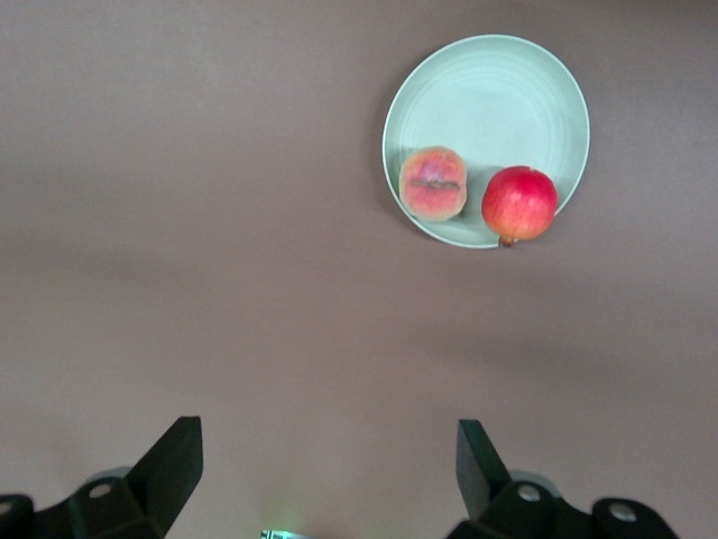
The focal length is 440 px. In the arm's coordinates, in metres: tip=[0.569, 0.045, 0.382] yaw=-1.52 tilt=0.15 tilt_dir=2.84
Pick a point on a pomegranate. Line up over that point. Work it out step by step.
Pomegranate: at (519, 202)
Spot straight below the gripper: (365, 241)
Offset right in the picture ≈ 0.161 m
Offset up in the picture ≈ 0.055 m
Picture right, in the arm's axes = (cos(yaw), sin(yaw)) = (cos(-1.52), sin(-1.52)) = (0.051, -0.999)
Picture up, in the arm's axes = (-sin(yaw), cos(yaw)) = (0.999, 0.051)
Move = offset right × picture right + offset up × picture up = 0.161 × (0.051, -0.999) + 0.055 × (0.999, 0.051) = (0.063, -0.158) m
New position = tip + move = (0.569, 0.045) + (0.063, -0.158) = (0.632, -0.113) m
Distance to move = √(0.063² + (-0.158)²) = 0.170 m
Already lined up (within 0.02 m)? 0.170 ≥ 0.02, so no
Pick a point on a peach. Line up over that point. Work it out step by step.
Peach: at (432, 176)
Spot straight below the gripper: (365, 241)
Offset right in the picture ≈ 0.071 m
Offset up in the picture ≈ 0.080 m
Picture right, in the arm's axes = (cos(yaw), sin(yaw)) = (cos(-1.52), sin(-1.52)) = (0.051, -0.999)
Picture up, in the arm's axes = (-sin(yaw), cos(yaw)) = (0.999, 0.051)
Move = offset right × picture right + offset up × picture up = 0.071 × (0.051, -0.999) + 0.080 × (0.999, 0.051) = (0.084, -0.067) m
New position = tip + move = (0.569, 0.045) + (0.084, -0.067) = (0.653, -0.022) m
Distance to move = √(0.084² + (-0.067)²) = 0.107 m
Already lined up (within 0.02 m)? 0.107 ≥ 0.02, so no
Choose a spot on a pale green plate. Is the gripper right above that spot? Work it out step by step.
Pale green plate: at (491, 98)
Spot straight below the gripper: (365, 241)
Offset right in the picture ≈ 0.142 m
Offset up in the picture ≈ 0.164 m
Picture right, in the arm's axes = (cos(yaw), sin(yaw)) = (cos(-1.52), sin(-1.52)) = (0.051, -0.999)
Picture up, in the arm's axes = (-sin(yaw), cos(yaw)) = (0.999, 0.051)
Move = offset right × picture right + offset up × picture up = 0.142 × (0.051, -0.999) + 0.164 × (0.999, 0.051) = (0.171, -0.133) m
New position = tip + move = (0.569, 0.045) + (0.171, -0.133) = (0.740, -0.088) m
Distance to move = √(0.171² + (-0.133)²) = 0.217 m
Lined up (within 0.02 m)? 0.217 ≥ 0.02, so no
